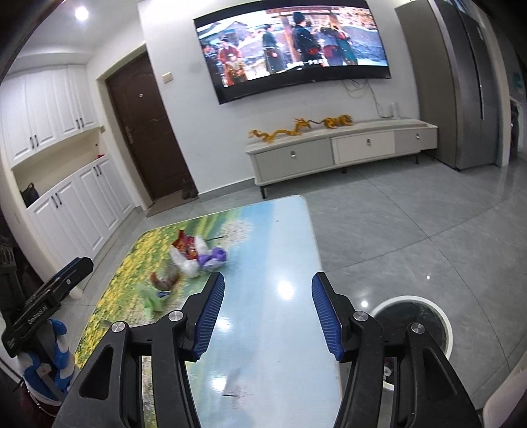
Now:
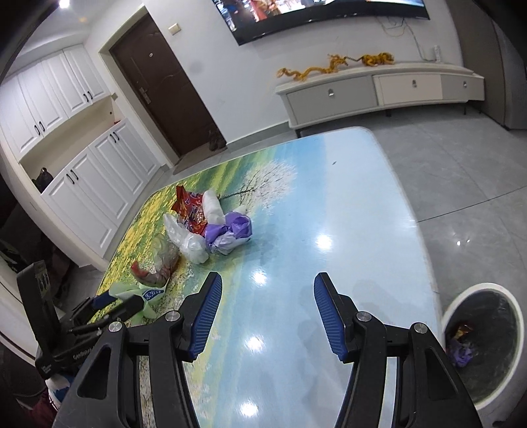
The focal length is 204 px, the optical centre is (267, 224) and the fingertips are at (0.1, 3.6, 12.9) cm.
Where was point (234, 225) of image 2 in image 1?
[217, 254]
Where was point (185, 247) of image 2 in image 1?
[185, 267]
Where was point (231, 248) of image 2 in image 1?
[215, 267]
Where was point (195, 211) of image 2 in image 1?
[188, 247]
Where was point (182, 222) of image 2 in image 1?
[180, 253]
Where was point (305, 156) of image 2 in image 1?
[260, 216]
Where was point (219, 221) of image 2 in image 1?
[206, 253]
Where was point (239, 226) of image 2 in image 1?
[220, 255]
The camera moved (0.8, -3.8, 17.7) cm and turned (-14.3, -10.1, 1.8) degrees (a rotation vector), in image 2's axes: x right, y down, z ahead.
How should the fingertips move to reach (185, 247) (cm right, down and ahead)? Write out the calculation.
Same point in image 1: (185, 267)
Lens distortion: too large to triangulate
Depth by eye ≈ 23.0 cm
Right of the camera ≈ -9.8 cm
Down from the camera ≈ 2.8 cm
From the fingertips = (right, down, depth) - fingertips = (-9.8, 2.8, 23.0) - (0.1, 3.6, 12.9) = (-9.9, -0.8, 10.1) cm
Between the fingers? no
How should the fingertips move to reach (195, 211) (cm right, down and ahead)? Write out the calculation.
Same point in image 1: (188, 247)
Lens distortion: too large to triangulate
Depth by eye ≈ 28.9 cm
Right of the camera ≈ -10.7 cm
Down from the camera ≈ -2.0 cm
From the fingertips = (right, down, depth) - fingertips = (-10.7, -2.0, 28.9) - (0.1, 3.6, 12.9) = (-10.8, -5.6, 16.0) cm
Between the fingers? no
